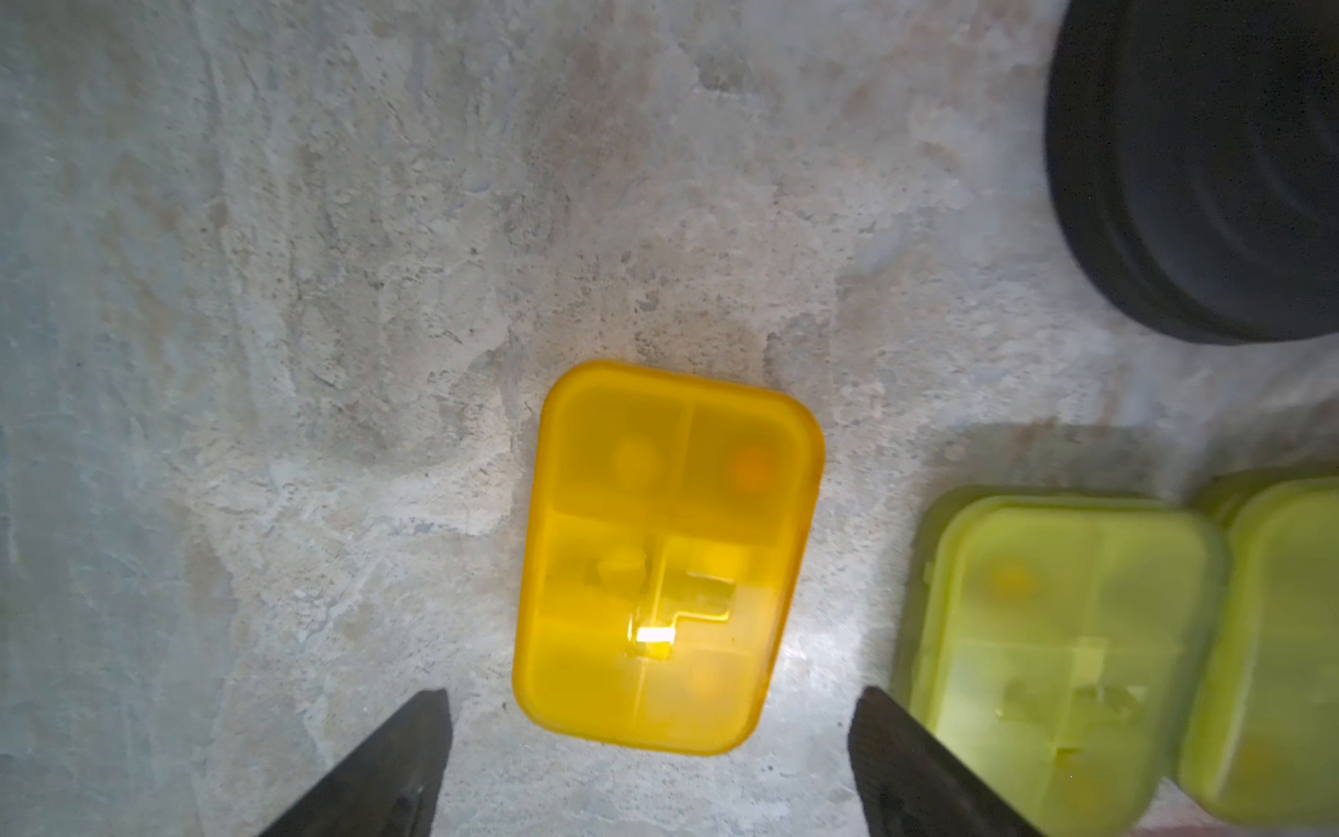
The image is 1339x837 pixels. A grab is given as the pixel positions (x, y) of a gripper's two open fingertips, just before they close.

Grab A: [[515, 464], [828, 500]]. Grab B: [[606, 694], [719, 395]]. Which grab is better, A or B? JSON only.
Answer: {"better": "A", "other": "too_narrow"}

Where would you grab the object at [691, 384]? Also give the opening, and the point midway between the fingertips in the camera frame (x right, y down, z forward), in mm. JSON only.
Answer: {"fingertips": [[499, 527], [815, 582]], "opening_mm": 90, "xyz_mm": [2, 30, 131]}

